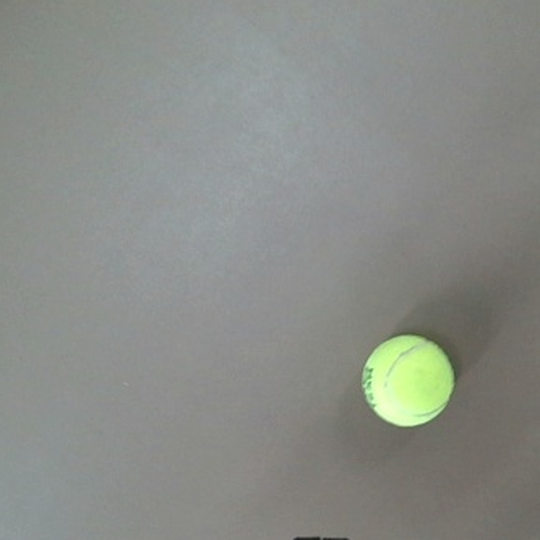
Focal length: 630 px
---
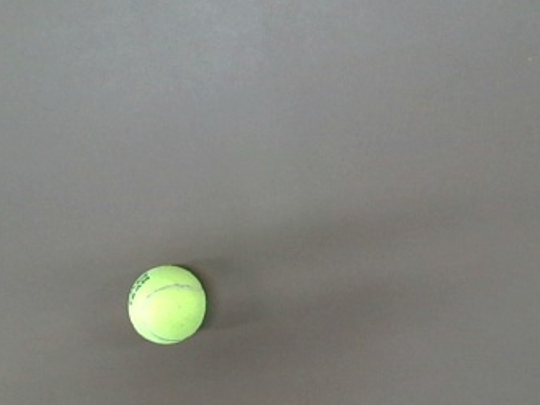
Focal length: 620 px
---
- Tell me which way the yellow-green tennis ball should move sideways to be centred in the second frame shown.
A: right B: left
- A: right
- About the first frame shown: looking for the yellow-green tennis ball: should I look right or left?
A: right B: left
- A: right
